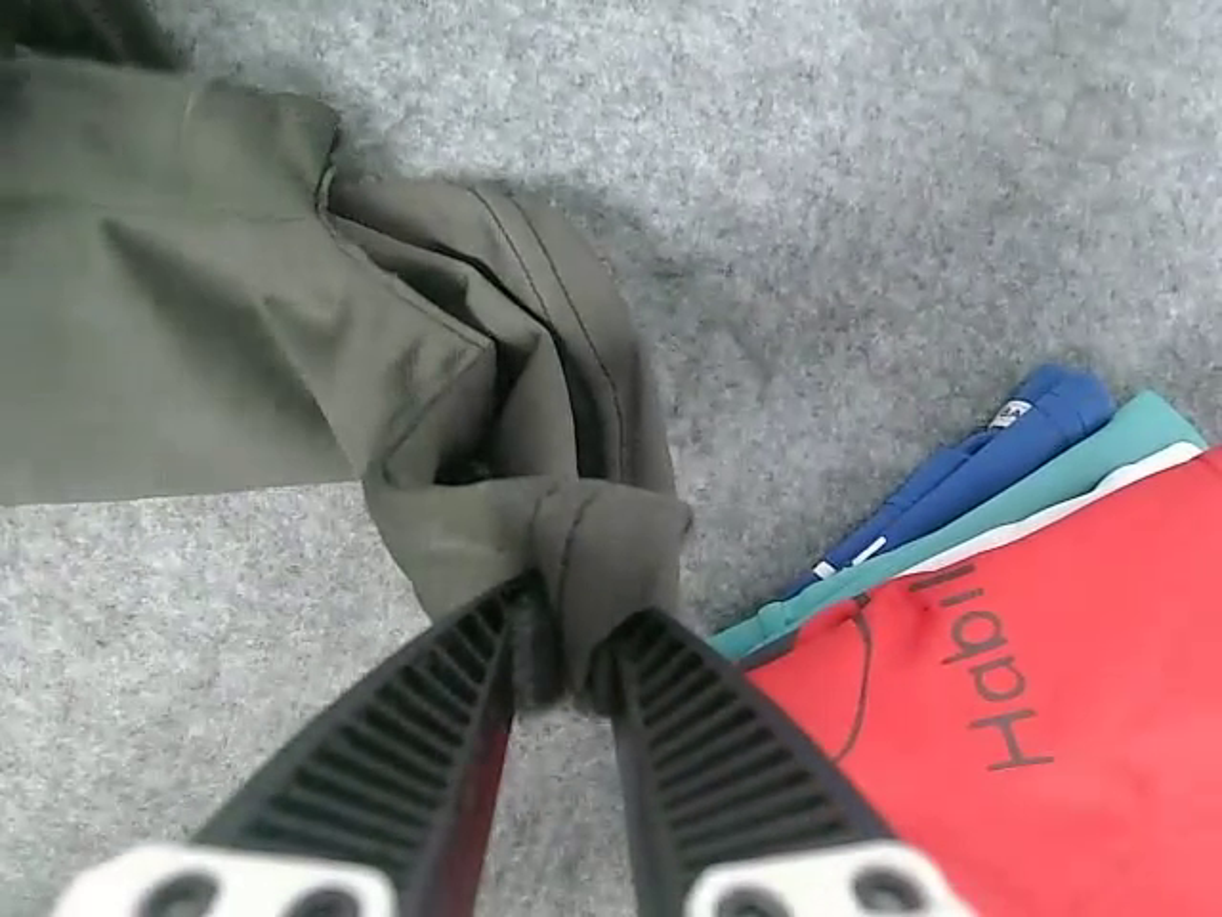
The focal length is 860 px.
<question>If the arm reached for the image centre instead of the teal shirt located at (x=1127, y=430), which way would it need to shift to reach the teal shirt located at (x=1127, y=430), left or right?</question>
<answer>right</answer>
<question>Once the photo is flipped top to bottom, which side of the frame holds the blue shirt located at (x=993, y=469), right or left?</question>
<answer>right</answer>
